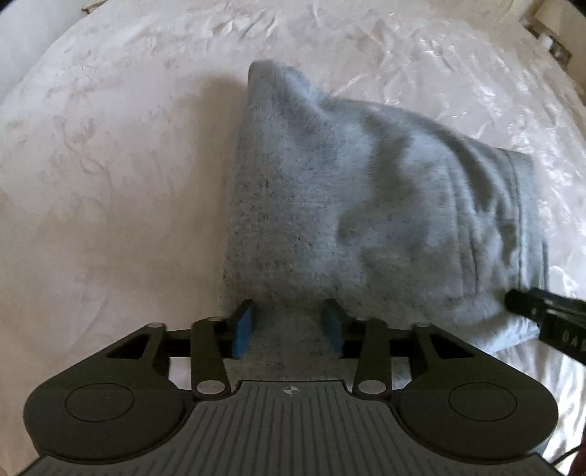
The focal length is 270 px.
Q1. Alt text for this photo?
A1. A folded grey garment lies on a wrinkled white sheet in front of black gripper fingers.

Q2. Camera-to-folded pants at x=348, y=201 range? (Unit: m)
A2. From the lens, the folded pants at x=348, y=201 are about 0.170 m away.

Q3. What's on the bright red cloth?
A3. The cloth is grey, not red.

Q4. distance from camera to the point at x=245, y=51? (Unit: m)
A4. The camera's distance to the point at x=245, y=51 comes out to 0.268 m.

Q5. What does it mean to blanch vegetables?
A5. Boil briefly, then chill in ice water.

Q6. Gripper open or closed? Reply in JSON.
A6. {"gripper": "open"}

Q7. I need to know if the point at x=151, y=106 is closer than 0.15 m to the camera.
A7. Nope.

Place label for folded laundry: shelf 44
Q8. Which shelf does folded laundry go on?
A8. Folded laundry goes on shelf 44.

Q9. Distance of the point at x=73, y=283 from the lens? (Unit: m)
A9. The z-distance from the camera to the point at x=73, y=283 is 0.160 m.

